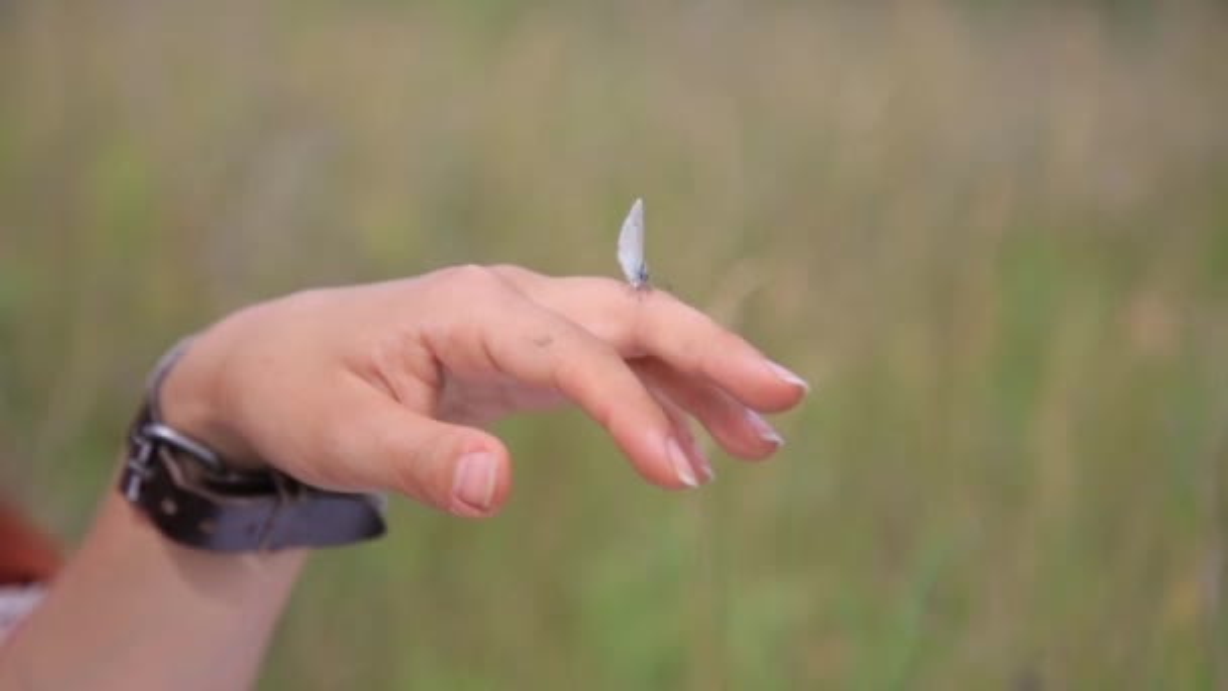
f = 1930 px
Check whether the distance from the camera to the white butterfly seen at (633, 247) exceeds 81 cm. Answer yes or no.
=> No
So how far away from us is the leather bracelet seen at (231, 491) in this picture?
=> 50.8 cm
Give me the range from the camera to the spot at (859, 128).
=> 55.1 cm
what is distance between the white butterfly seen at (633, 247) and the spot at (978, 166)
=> 13.4 cm
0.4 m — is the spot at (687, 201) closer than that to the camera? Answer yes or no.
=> No
